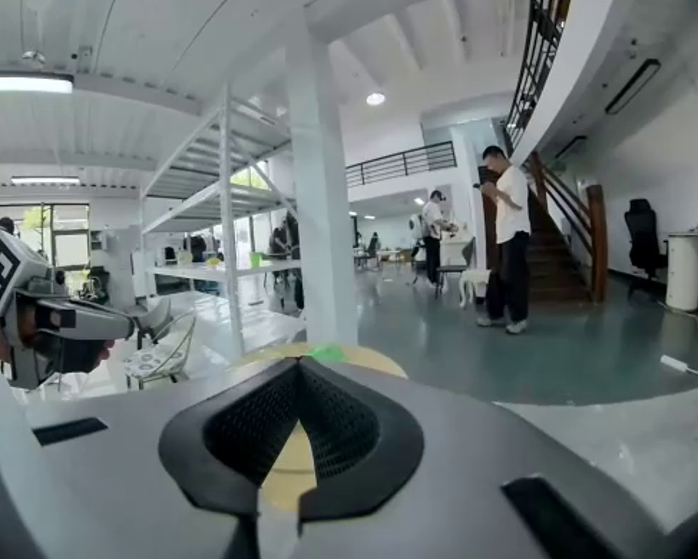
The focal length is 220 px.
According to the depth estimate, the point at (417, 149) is 19.2 ft from the camera.
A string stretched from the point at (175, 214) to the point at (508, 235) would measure 8.3 ft.
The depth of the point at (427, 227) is 11.7 ft.
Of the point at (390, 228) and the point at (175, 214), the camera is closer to the point at (175, 214).
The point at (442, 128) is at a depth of 19.4 ft.
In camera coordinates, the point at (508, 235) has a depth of 5.4 ft.
